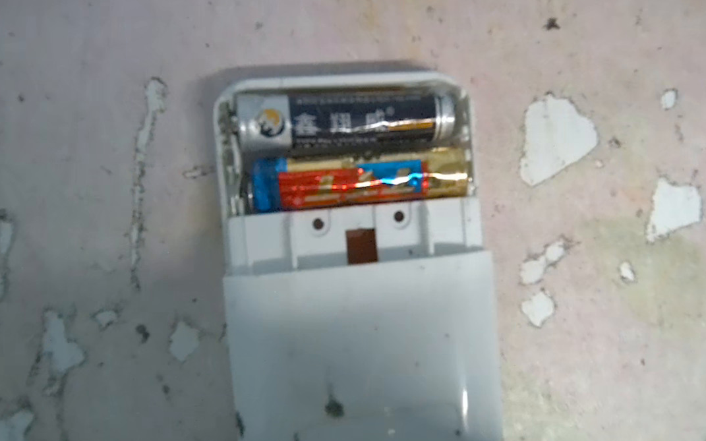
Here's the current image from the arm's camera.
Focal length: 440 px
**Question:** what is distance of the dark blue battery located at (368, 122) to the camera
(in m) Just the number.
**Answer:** 0.089

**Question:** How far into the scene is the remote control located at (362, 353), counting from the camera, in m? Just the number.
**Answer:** 0.083

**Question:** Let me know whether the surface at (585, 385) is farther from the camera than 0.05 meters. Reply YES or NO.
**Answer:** YES

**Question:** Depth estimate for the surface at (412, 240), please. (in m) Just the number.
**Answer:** 0.088

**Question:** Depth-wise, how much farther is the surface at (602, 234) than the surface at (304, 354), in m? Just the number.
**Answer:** 0.025

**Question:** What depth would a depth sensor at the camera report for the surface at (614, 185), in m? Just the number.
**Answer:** 0.107

